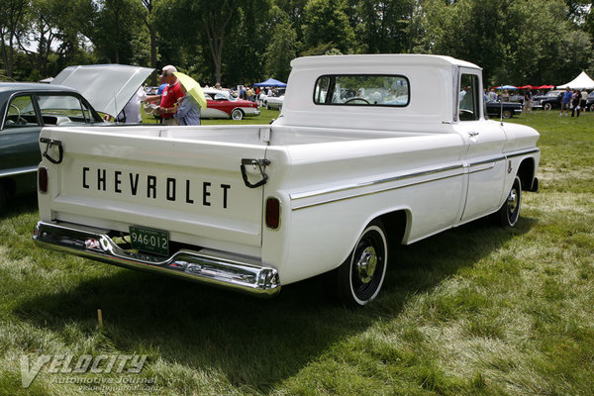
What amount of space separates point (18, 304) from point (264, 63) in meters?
63.8

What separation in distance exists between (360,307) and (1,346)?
224 cm

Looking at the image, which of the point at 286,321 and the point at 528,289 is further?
the point at 528,289

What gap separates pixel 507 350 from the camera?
3.42 meters

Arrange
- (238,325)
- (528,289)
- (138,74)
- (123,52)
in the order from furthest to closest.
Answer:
(123,52) → (138,74) → (528,289) → (238,325)

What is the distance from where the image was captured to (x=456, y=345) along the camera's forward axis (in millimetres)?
3514

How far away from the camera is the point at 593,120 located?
2795 centimetres

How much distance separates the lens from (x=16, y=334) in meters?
3.45

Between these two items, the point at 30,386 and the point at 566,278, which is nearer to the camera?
the point at 30,386

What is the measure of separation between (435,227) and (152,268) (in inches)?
92.3

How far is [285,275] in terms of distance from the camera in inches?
124

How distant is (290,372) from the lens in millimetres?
3096

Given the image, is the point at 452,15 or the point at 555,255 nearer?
the point at 555,255

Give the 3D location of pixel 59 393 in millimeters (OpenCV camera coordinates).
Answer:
(-1178, 971, 2873)

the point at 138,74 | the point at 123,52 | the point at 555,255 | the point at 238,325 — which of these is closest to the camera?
the point at 238,325

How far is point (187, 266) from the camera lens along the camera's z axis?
3262mm

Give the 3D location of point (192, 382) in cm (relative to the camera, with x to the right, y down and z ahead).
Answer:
(-54, 95, 297)

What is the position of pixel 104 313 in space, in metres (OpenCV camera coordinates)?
(-1.27, 0.76, 3.82)

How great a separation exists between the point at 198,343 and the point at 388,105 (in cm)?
307

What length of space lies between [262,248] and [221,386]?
74 cm

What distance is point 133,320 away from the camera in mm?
3721

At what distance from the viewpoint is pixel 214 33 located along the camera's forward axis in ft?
181

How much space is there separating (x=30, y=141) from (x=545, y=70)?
5582 cm
